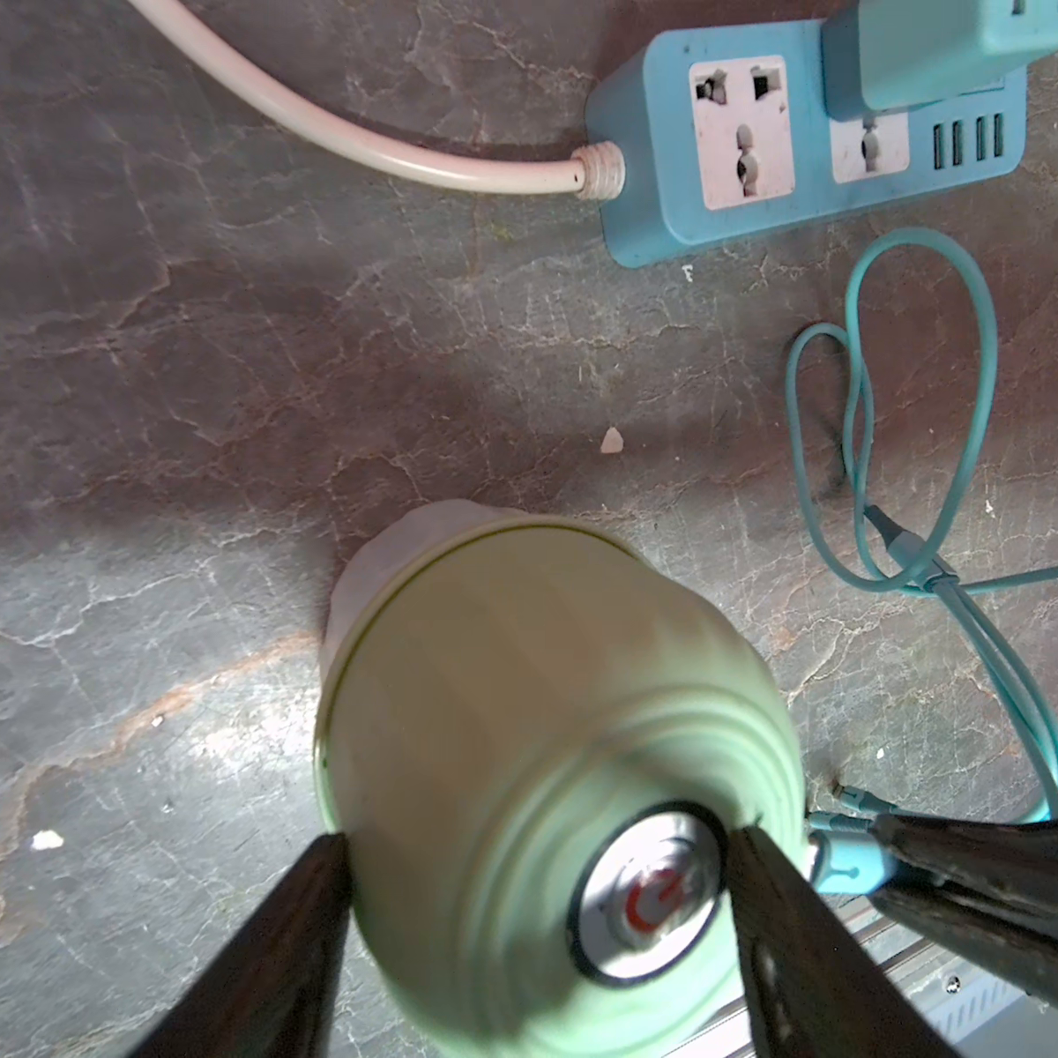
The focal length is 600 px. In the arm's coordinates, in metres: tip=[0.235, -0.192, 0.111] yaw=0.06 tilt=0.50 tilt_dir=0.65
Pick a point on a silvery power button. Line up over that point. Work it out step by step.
Silvery power button: pixel (646, 902)
Going straight down, the gripper lands at: (539, 862)
Error right in the picture ≈ 0.011 m
Error up in the picture ≈ -0.001 m
Picture right, in the arm's axes = (cos(yaw), sin(yaw)) = (cos(0.06), sin(0.06)) = (0.998, 0.060)
Picture up, in the arm's axes = (-sin(yaw), cos(yaw)) = (-0.060, 0.998)
Move = error right × picture right + error up × picture up = 0.011 × (0.998, 0.060) + (-0.001) × (-0.060, 0.998) = (0.011, 0.000) m
Goal = tip + move = (0.235, -0.192) + (0.011, 0.000) = (0.246, -0.192) m
Distance to move = √(0.011² + 0.000²) = 0.011 m
Lined up already (within 0.02 m)? 0.011 < 0.02, so yes
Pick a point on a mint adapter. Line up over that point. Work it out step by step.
Mint adapter: pixel (954, 47)
Going straight down, the gripper lands at: (539, 862)
Error right in the picture ≈ 0.122 m
Error up in the picture ≈ 0.145 m
Picture right, in the arm's axes = (cos(yaw), sin(yaw)) = (cos(0.06), sin(0.06)) = (0.998, 0.060)
Picture up, in the arm's axes = (-sin(yaw), cos(yaw)) = (-0.060, 0.998)
Move = error right × picture right + error up × picture up = 0.122 × (0.998, 0.060) + 0.145 × (-0.060, 0.998) = (0.113, 0.152) m
Goal = tip + move = (0.235, -0.192) + (0.113, 0.152) = (0.348, -0.040) m
Distance to move = √(0.113² + 0.152²) = 0.189 m
Lined up already (within 0.02 m)? 0.189 ≥ 0.02, so no
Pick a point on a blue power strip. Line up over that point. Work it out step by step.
Blue power strip: pixel (652, 238)
Going straight down, the gripper lands at: (539, 862)
Error right in the picture ≈ 0.071 m
Error up in the picture ≈ 0.110 m
Picture right, in the arm's axes = (cos(yaw), sin(yaw)) = (cos(0.06), sin(0.06)) = (0.998, 0.060)
Picture up, in the arm's axes = (-sin(yaw), cos(yaw)) = (-0.060, 0.998)
Move = error right × picture right + error up × picture up = 0.071 × (0.998, 0.060) + 0.110 × (-0.060, 0.998) = (0.064, 0.114) m
Goal = tip + move = (0.235, -0.192) + (0.064, 0.114) = (0.299, -0.078) m
Distance to move = √(0.064² + 0.114²) = 0.131 m
Lined up already (within 0.02 m)? 0.131 ≥ 0.02, so no
